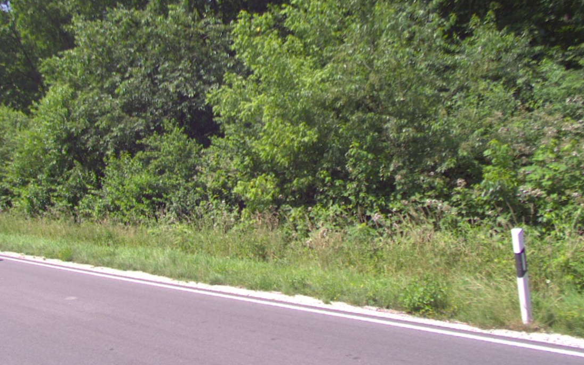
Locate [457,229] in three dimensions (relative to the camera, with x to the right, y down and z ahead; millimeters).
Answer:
(3097, 869, 10912)

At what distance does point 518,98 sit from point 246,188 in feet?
21.6

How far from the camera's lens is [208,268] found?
31.1 feet

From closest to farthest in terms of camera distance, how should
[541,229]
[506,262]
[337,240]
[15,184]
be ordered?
[506,262] → [541,229] → [337,240] → [15,184]

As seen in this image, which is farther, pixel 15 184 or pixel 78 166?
pixel 15 184

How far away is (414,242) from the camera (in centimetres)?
1077

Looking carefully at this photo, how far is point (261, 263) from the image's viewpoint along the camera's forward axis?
32.5 feet

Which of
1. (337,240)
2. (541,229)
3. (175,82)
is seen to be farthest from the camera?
(175,82)

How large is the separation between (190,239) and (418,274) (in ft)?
21.9

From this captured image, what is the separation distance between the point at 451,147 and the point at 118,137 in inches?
481

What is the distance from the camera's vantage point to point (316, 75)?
13714 millimetres

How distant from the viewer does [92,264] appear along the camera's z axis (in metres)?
10.7

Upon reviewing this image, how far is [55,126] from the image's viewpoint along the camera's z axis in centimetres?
1909

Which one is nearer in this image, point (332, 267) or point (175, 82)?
point (332, 267)

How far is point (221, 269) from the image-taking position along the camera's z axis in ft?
29.8

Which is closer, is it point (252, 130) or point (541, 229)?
point (541, 229)

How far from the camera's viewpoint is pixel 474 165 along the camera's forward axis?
11.7 meters

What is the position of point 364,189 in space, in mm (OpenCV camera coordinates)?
(1485, 144, 11852)

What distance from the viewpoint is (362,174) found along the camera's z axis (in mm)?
11776

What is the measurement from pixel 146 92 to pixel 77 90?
18.5ft

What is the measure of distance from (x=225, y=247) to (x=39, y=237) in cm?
795

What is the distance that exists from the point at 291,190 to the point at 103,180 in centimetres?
785

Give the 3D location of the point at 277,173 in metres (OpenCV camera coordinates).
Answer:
(-0.40, -0.23, 13.80)
